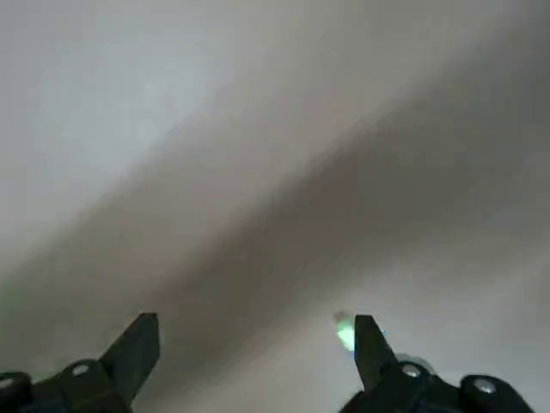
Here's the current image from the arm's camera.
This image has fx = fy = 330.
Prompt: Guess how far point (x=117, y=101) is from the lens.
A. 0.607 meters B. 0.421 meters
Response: B. 0.421 meters

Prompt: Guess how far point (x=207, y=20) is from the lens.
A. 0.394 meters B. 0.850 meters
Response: A. 0.394 meters

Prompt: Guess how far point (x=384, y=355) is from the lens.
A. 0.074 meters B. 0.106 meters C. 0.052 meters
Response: B. 0.106 meters

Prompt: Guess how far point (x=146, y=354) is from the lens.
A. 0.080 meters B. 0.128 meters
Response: B. 0.128 meters

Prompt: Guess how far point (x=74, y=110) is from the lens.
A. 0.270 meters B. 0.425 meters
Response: B. 0.425 meters

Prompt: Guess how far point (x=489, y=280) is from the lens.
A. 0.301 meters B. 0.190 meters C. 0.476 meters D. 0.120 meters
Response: C. 0.476 meters

